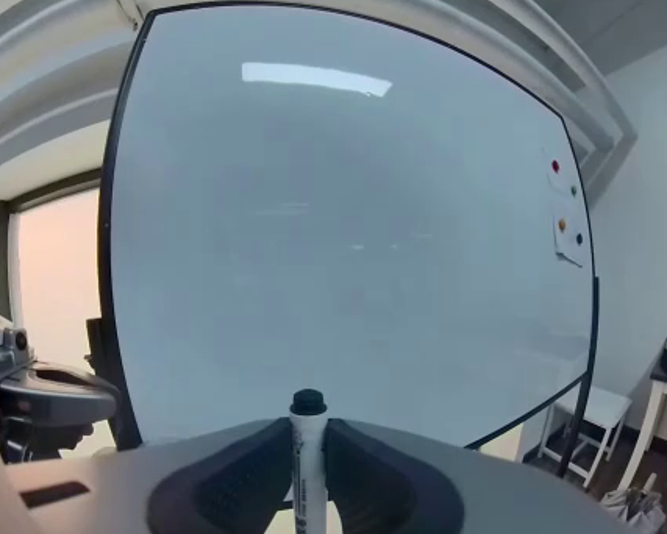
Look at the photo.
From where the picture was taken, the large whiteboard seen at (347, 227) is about 320 millimeters away.
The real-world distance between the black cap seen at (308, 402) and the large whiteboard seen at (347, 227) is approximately 253 millimeters.
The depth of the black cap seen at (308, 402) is 97 millimeters.
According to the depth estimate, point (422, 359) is 335 millimeters from the camera.
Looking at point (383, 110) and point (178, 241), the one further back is point (383, 110).
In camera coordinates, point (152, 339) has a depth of 231 millimeters.
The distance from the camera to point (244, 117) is 294 millimeters.
